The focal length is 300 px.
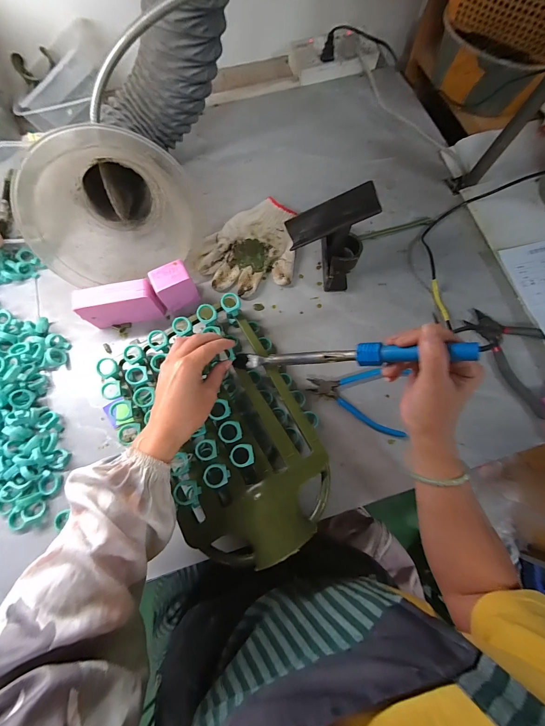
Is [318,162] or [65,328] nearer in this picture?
[65,328]

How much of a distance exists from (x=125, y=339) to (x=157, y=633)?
476 mm

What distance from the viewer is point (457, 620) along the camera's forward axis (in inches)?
13.51

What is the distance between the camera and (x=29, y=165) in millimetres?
323

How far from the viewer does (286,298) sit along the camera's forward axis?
1.636ft

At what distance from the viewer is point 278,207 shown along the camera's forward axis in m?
0.518

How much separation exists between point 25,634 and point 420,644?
0.300 meters

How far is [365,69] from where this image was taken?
64.7cm

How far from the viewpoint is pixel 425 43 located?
66.6cm

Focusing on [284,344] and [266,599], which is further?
[284,344]

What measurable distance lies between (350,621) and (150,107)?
2.413 ft

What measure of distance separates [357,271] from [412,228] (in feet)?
0.433

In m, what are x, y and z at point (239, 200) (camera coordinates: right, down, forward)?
(-0.062, -0.306, 0.567)

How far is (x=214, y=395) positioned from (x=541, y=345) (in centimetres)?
50.2

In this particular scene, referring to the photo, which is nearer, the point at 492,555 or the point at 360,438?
the point at 492,555

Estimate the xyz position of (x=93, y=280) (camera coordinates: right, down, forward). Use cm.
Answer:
(-26.2, -12.0, 44.1)

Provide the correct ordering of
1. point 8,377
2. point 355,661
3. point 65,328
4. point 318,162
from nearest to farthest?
point 355,661, point 8,377, point 65,328, point 318,162

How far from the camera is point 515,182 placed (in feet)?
1.743

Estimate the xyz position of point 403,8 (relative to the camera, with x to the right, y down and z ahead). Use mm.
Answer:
(284, -767, 652)

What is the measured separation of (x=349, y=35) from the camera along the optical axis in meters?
0.635

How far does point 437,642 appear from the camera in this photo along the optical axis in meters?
0.228

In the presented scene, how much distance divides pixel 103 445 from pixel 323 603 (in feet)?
1.139

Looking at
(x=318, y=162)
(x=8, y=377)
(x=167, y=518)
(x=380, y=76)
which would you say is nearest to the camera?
(x=167, y=518)
